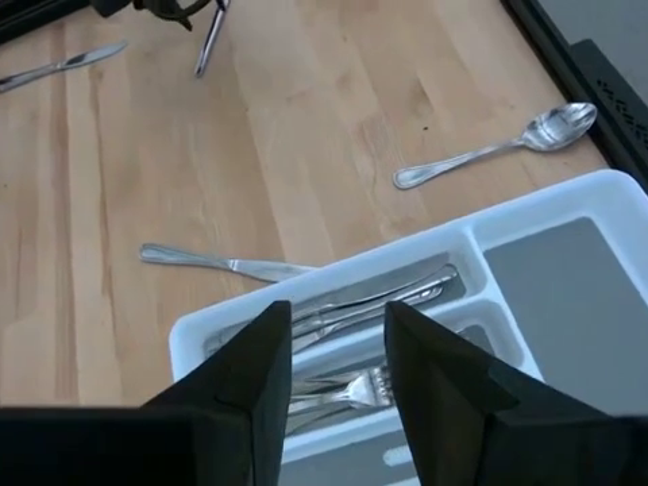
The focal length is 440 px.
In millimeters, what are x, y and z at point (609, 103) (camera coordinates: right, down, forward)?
(250, -123, 396)

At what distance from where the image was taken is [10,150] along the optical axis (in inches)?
21.74

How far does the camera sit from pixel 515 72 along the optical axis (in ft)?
1.462

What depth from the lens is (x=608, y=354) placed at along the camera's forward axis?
1.102ft

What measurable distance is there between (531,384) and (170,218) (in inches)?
17.46

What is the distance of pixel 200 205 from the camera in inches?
18.16

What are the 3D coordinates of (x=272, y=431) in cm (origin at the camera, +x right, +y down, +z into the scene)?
(-1.0, 3.5, 7.9)

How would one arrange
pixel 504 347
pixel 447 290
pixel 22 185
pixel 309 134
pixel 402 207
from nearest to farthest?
pixel 504 347, pixel 447 290, pixel 402 207, pixel 309 134, pixel 22 185

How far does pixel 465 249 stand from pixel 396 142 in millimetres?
145

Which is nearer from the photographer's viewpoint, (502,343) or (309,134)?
(502,343)

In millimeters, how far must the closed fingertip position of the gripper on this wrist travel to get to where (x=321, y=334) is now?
272

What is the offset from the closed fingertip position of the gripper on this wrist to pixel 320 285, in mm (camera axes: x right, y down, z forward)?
(-7, 17, 263)

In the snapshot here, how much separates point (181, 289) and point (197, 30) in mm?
355

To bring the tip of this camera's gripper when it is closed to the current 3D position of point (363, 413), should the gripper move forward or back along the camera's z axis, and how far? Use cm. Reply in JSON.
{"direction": "forward", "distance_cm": 22.5}

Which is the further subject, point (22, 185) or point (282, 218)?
point (22, 185)

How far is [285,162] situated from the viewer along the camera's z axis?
18.14 inches

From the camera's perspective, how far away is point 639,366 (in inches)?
12.95

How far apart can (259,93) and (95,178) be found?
0.222m

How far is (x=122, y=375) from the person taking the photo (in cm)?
40.7

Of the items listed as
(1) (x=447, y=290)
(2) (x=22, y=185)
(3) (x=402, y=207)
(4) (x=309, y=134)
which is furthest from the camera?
(2) (x=22, y=185)

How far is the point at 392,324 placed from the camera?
9.9cm

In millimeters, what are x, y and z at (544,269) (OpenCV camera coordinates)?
(180, 22, 367)

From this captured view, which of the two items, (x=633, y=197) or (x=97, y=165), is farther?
(x=97, y=165)

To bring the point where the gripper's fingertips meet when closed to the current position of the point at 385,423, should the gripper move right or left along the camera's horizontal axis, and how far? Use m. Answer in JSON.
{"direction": "right", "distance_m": 0.042}

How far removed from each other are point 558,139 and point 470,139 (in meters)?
0.074

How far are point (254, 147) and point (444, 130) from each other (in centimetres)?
19.9

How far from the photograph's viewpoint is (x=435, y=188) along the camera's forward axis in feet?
1.367
